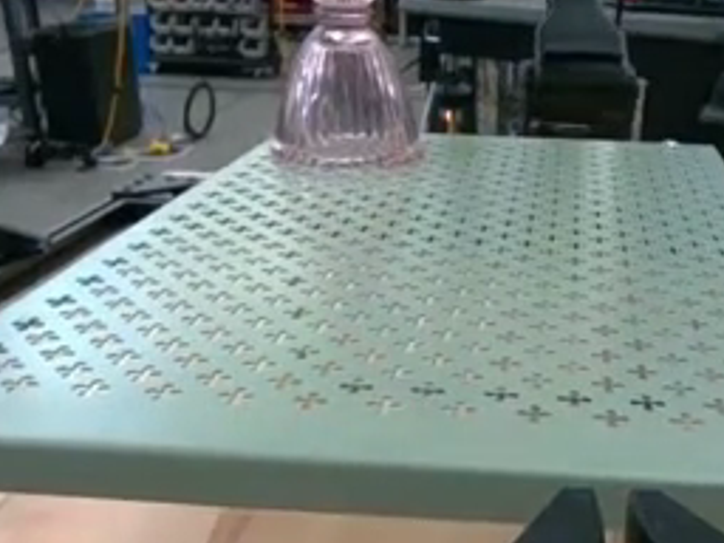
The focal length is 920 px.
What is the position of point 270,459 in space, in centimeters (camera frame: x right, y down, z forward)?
(-1.7, 3.7, 18.4)

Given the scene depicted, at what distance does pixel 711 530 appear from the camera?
8.5 cm

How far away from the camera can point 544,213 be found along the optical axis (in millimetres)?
344

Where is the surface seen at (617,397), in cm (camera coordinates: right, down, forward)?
(5.8, 2.8, 20.1)

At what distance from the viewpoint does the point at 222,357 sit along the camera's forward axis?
8.90 inches

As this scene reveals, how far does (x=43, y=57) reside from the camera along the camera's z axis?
363.5 centimetres

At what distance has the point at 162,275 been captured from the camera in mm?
279

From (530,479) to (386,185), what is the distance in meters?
0.22

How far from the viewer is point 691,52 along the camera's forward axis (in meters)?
1.04

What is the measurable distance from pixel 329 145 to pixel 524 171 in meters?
0.09

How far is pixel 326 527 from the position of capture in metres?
0.41

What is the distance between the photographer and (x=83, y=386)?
211 mm

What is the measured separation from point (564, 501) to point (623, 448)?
0.288ft

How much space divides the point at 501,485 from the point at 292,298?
106 millimetres

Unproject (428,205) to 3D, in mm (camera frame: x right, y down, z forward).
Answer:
(26, -25, 351)

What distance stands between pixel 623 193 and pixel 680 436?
204mm

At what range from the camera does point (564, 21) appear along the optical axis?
666 millimetres

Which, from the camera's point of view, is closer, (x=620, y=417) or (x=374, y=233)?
(x=620, y=417)

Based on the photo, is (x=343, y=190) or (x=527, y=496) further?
(x=343, y=190)

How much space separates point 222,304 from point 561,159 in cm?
22.7

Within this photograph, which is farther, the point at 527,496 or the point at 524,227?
the point at 524,227
